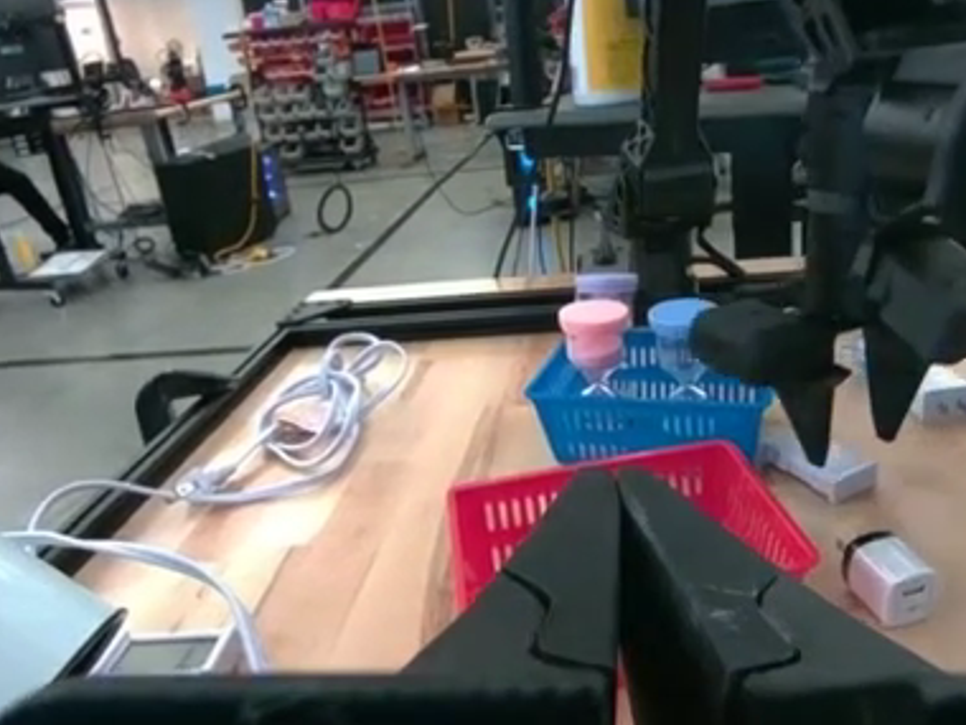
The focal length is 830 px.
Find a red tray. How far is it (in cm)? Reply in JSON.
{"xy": [499, 504], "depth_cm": 42.5}
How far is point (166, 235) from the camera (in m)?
4.440
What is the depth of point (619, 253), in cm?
74.4
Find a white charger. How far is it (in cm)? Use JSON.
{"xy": [888, 578], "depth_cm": 36.9}
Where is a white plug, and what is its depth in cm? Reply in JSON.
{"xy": [837, 479], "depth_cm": 46.9}
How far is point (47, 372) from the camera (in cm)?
311.6
